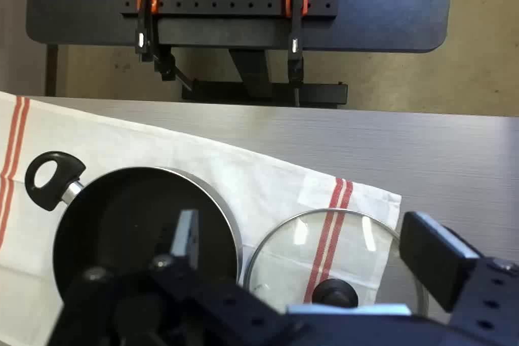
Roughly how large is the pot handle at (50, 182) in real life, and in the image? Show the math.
Actual size: about 7.9 cm
Opposite edges: (34, 201), (73, 156)
Size in pixels = sqrt((73 - 34)^2 + (201 - 156)^2) = 60 px
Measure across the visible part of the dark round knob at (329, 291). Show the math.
Actual size: about 5.5 cm
Opposite edges: (314, 289), (356, 295)
Size in pixels = sqrt((356 - 314)^2 + (295 - 289)^2) = 42 px
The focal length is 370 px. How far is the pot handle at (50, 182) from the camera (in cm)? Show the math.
Distance = focal length * actual size / size in pixels = 370 * 7.9 / 60 = 48.7 cm
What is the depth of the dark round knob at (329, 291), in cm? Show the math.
Distance = focal length * actual size / size in pixels = 370 * 5.5 / 42 = 48.5 cm
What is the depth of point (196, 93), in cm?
126.0
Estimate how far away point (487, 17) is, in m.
1.276
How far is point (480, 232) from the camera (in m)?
0.497
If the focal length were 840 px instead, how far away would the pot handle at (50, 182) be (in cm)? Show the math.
Distance = focal length * actual size / size in pixels = 840 * 7.9 / 60 = 110.6 cm
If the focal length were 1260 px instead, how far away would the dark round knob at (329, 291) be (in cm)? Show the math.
Distance = focal length * actual size / size in pixels = 1260 * 5.5 / 42 = 165.0 cm
